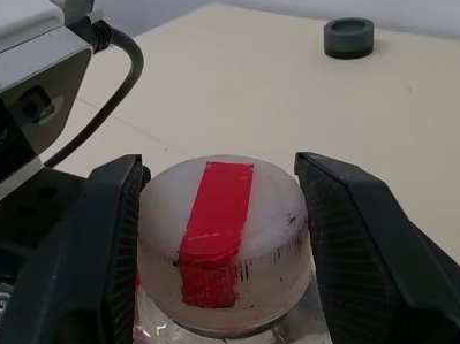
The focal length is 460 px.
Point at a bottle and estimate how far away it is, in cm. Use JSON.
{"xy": [231, 319], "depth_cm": 8.7}
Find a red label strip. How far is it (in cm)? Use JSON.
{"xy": [210, 242], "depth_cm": 8.4}
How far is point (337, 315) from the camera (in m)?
0.08
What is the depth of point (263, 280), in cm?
8.5
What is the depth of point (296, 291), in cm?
9.2
